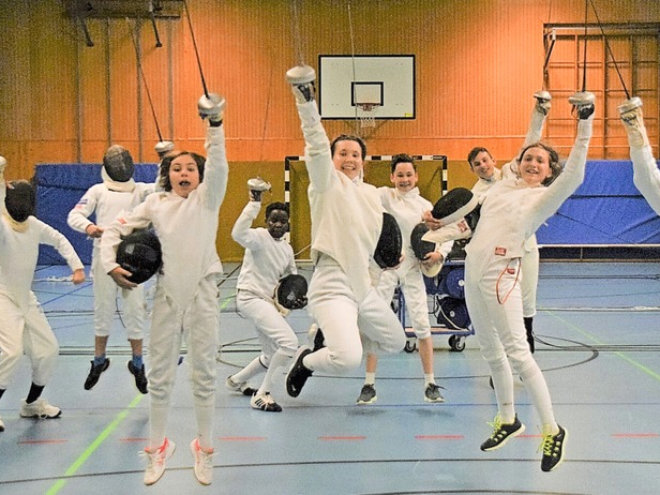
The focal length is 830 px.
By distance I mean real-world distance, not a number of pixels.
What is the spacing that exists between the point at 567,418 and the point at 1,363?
3.47 metres

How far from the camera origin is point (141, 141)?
54.7 feet

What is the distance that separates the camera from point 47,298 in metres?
11.1

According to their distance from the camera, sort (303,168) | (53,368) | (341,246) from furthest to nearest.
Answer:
(303,168), (53,368), (341,246)

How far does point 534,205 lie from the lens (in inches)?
162

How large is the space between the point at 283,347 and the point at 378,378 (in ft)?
3.97

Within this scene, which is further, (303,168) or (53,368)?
(303,168)

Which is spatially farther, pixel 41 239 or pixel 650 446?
pixel 41 239

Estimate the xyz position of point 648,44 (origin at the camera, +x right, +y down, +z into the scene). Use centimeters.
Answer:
(630, -401, 1648)

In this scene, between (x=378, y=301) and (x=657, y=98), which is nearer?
(x=378, y=301)

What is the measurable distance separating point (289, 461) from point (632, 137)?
2339 mm

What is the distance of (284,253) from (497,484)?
233 centimetres

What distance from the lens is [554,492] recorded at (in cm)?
386

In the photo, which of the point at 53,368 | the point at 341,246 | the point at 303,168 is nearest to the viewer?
the point at 341,246

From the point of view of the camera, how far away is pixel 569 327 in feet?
28.0

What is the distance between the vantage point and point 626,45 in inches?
646

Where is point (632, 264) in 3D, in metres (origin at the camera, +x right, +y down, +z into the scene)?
(5.56, 0.31, 15.31)

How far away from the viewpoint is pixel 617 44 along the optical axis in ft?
53.8

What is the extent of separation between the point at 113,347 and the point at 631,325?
5164 millimetres

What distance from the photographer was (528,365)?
159 inches

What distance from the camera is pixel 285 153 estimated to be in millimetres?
16754

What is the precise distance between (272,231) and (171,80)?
38.7ft

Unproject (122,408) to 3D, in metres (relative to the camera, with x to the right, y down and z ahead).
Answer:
(-1.37, 1.06, 5.51)
